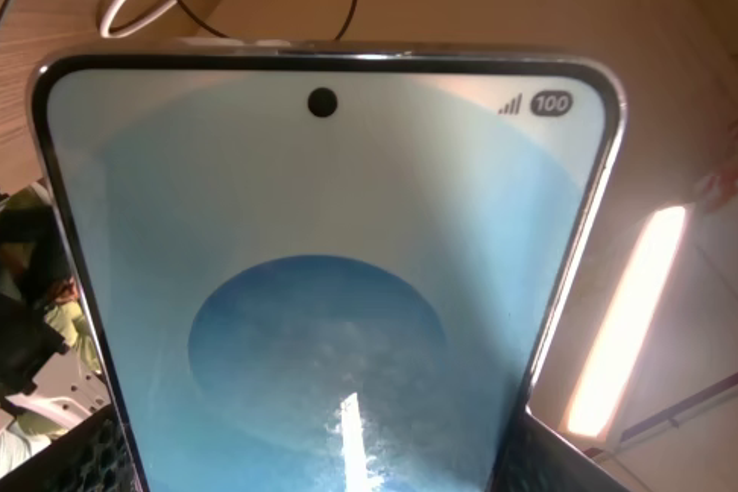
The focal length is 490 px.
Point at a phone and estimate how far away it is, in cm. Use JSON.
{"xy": [325, 201], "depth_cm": 6.4}
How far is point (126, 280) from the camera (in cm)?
7.1
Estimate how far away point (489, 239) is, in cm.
6.6
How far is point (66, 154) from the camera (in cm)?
6.2
